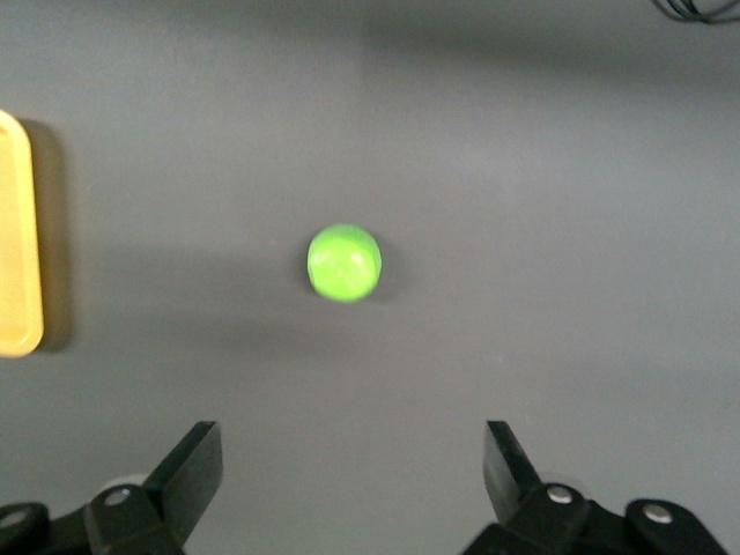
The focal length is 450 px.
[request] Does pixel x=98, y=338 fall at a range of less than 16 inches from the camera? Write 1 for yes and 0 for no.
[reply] 0
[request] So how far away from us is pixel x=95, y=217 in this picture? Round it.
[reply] 19 inches.
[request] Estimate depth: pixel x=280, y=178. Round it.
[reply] 19 inches.
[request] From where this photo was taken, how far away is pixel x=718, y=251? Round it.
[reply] 19 inches.
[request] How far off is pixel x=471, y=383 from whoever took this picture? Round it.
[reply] 21 inches.
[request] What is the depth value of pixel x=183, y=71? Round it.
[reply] 18 inches.
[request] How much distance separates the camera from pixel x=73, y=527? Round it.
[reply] 4 inches.
